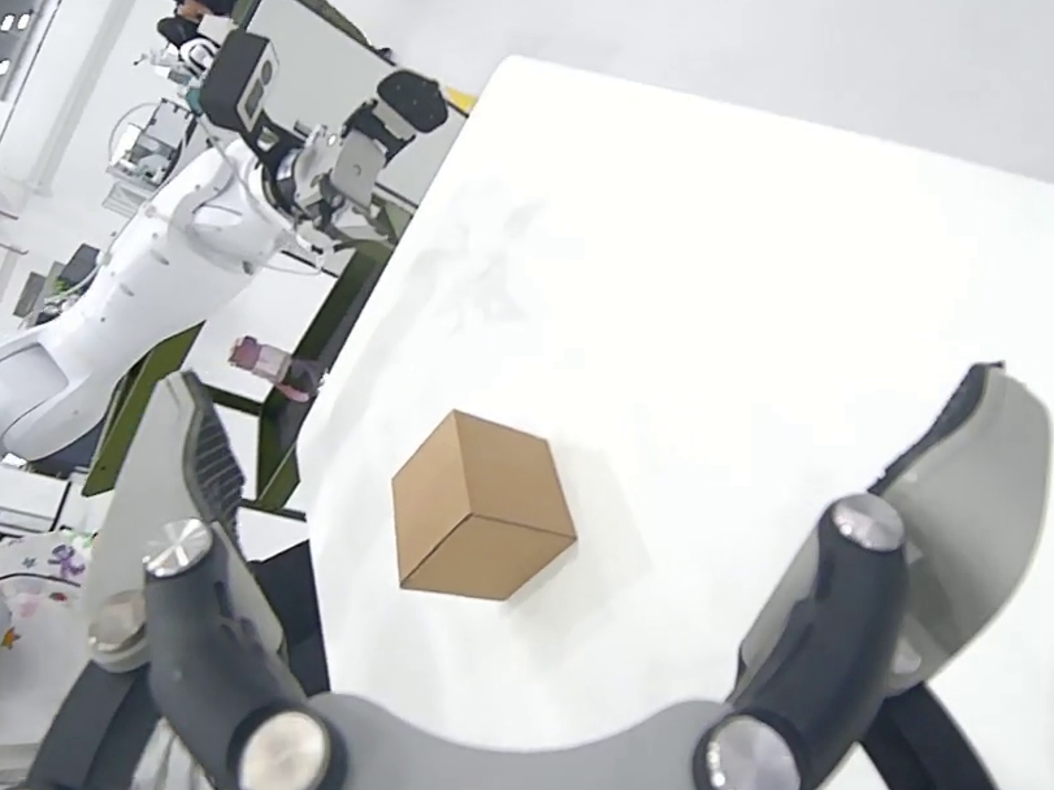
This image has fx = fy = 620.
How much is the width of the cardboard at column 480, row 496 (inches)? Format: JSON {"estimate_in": 4.5}
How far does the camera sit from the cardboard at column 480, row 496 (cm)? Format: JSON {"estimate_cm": 36.6}
